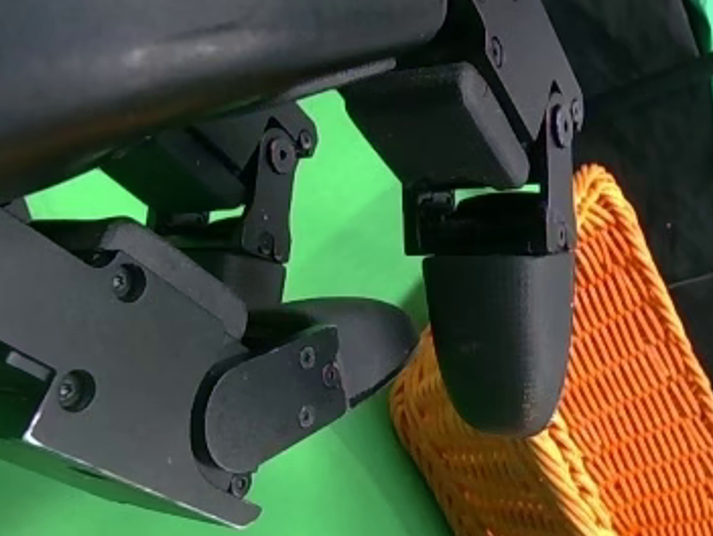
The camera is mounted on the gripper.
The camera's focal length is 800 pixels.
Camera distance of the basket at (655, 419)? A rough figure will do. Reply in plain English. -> It's roughly 443mm from the lens.
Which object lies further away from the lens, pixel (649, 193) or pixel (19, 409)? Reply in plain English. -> Probably pixel (649, 193).
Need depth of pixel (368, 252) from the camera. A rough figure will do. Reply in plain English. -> 360mm, roughly.
